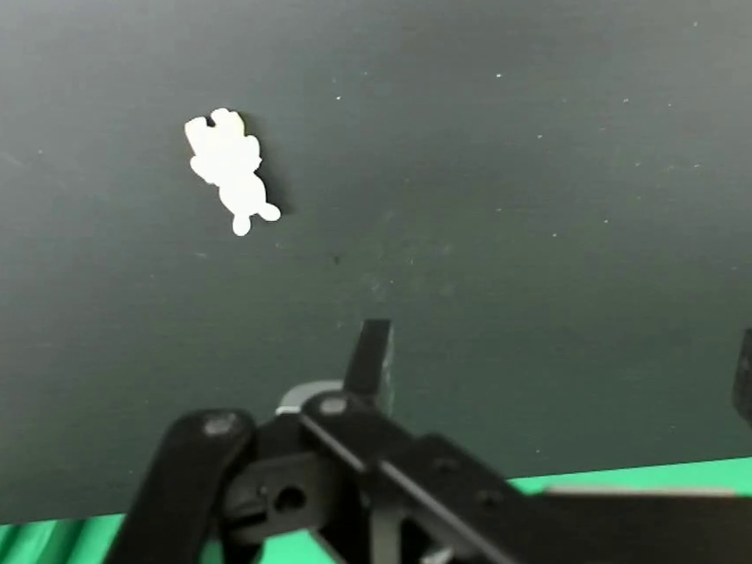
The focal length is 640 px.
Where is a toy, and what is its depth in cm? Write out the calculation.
Pixel: (227, 167)
Edge pixels: (207, 117), (254, 216)
Size in pixels = √((254 - 207)² + (216 - 117)²) = 110 px
True size ≈ 8.2 cm
Distance = focal length × true size / size in pixels = 640 × 8.2 / 110 = 47.7 cm
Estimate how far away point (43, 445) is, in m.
0.702
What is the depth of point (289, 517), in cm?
11.2
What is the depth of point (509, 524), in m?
0.080
